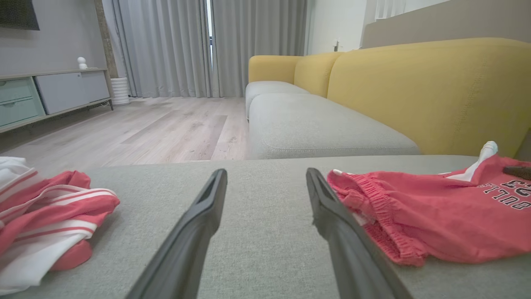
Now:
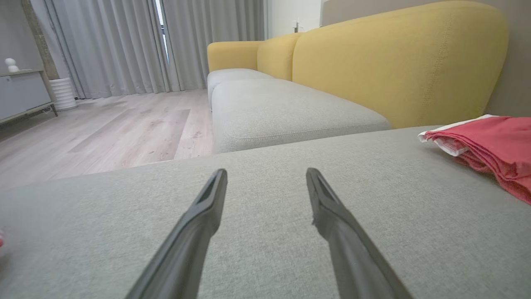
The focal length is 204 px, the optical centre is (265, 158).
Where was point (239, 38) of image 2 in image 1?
[280, 52]
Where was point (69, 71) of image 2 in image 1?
[126, 71]
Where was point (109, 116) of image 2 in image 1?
[157, 115]
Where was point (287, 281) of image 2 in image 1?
[312, 252]
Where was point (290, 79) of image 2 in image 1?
[325, 96]
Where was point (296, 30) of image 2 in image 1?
[336, 48]
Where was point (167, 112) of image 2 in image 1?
[207, 116]
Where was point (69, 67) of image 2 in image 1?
[127, 68]
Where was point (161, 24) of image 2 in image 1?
[210, 35]
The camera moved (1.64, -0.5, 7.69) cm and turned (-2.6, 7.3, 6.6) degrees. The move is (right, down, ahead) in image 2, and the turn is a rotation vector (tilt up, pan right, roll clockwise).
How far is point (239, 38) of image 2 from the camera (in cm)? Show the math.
Same point in image 1: (280, 52)
Lens distortion: small
Corrected for the turn = (280, 52) rotated by (2.6, -7.3, -6.6) degrees = (241, 40)
Parallax in x = 241 − 239 = 2 px, too small to triangulate
Depth by eye ≈ 317.1 cm
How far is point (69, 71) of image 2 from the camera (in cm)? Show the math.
Same point in image 1: (126, 71)
Lens distortion: too large to triangulate
Depth by eye ≈ 275.0 cm
